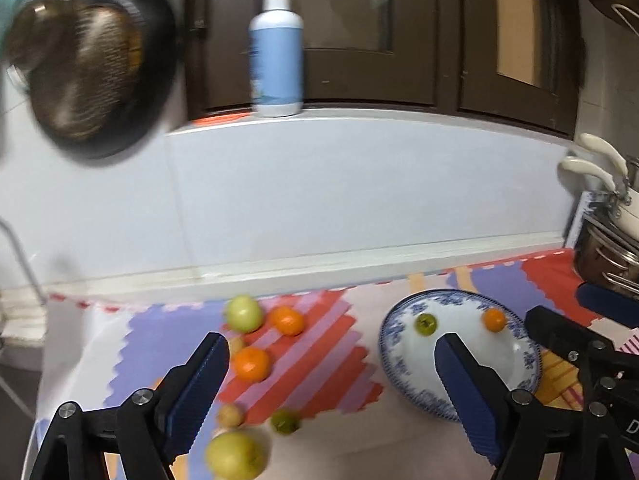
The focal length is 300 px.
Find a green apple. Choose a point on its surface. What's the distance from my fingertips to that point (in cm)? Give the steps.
Where the fingertips would meet: pixel (331, 334), depth ≈ 13.1 cm
Green apple: pixel (244, 312), depth ≈ 34.6 cm
Forward = object depth - fingertip depth = 34.6 - 13.1 = 21.5 cm
Right of the fingertips ≈ -10.6 cm
Down from the fingertips ≈ 3.3 cm
Distance = √(forward² + right² + down²) = √(21.5² + (-10.6)² + 3.3²) = 24.2 cm
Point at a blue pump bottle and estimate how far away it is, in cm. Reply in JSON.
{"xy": [277, 58], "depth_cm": 27.2}
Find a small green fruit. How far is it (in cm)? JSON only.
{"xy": [286, 421], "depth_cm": 24.0}
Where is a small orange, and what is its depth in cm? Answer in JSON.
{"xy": [495, 319], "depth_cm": 34.6}
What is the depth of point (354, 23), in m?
0.32
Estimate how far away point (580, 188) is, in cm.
45.6
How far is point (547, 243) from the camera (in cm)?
49.1
